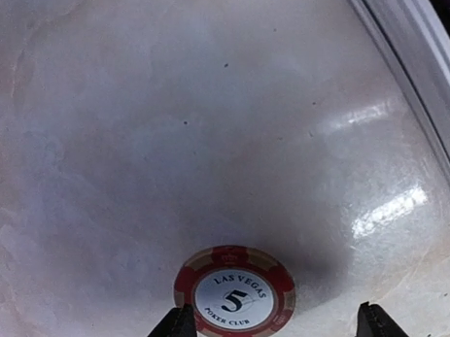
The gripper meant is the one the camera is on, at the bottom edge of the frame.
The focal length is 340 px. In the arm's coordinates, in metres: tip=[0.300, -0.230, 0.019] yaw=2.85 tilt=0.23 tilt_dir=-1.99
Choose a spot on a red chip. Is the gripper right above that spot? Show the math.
Red chip: pixel (241, 292)
Going straight down, the gripper lands at: (274, 306)
Gap right in the image ~ -0.010 m
Gap up in the image ~ 0.005 m
Image right, in the arm's axes = (cos(yaw), sin(yaw)) = (cos(2.85), sin(2.85)) = (-0.958, 0.287)
Image up, in the arm's axes = (-sin(yaw), cos(yaw)) = (-0.287, -0.958)
Move = gap right * image right + gap up * image up = -0.010 * (-0.958, 0.287) + 0.005 * (-0.287, -0.958) = (0.008, -0.008) m
Target = tip + move = (0.300, -0.230) + (0.008, -0.008) = (0.308, -0.238) m
Distance to move = sqrt(0.008**2 + (-0.008)**2) = 0.011 m
Lined up (within 0.02 m)? 0.011 < 0.02, so yes
